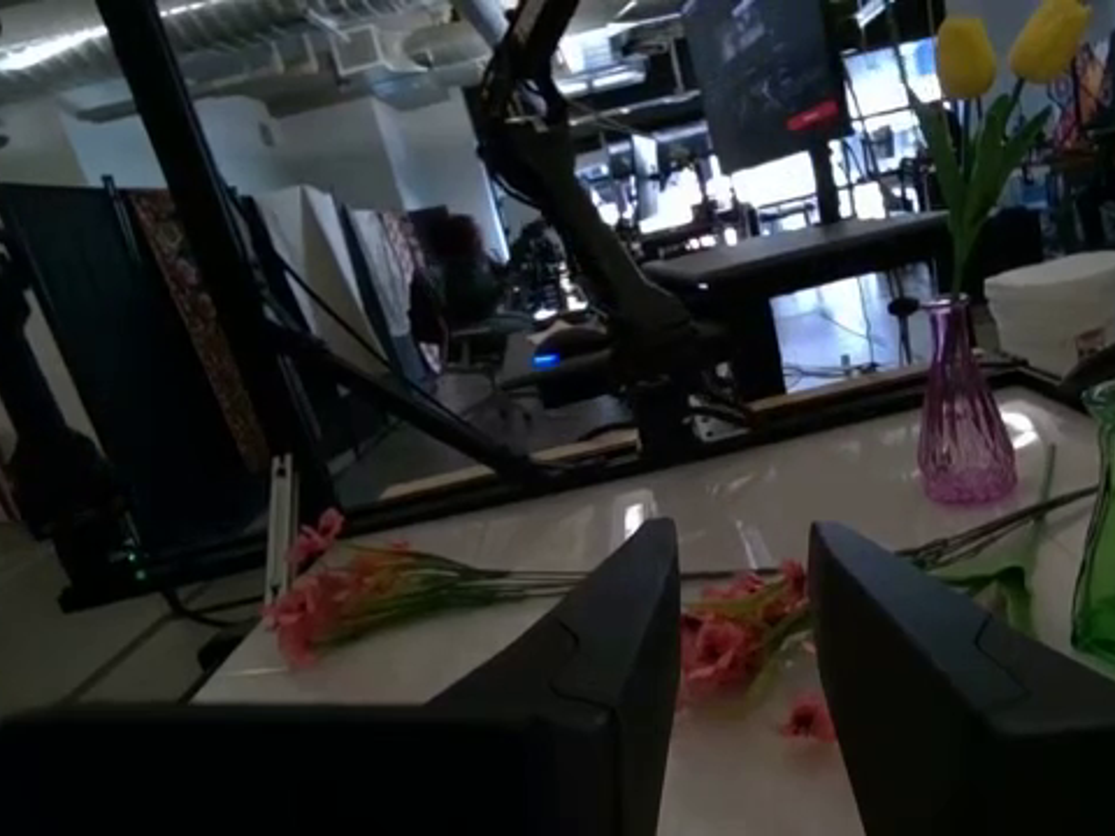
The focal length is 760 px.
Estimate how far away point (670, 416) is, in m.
0.75
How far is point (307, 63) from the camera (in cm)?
482.0
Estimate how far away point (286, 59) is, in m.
4.77
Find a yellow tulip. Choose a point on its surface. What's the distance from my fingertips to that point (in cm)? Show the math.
Where the fingertips would meet: at (746, 552), depth ≈ 10.9 cm
Yellow tulip: at (962, 45), depth ≈ 45.7 cm
Ahead = object depth - fingertip depth = 45.7 - 10.9 = 34.8 cm
Right of the fingertips ≈ 16.6 cm
Down from the fingertips ≈ -24.8 cm
Distance = sqrt(ahead^2 + right^2 + down^2) = sqrt(34.8^2 + 16.6^2 + (-24.8)^2) = 45.8 cm
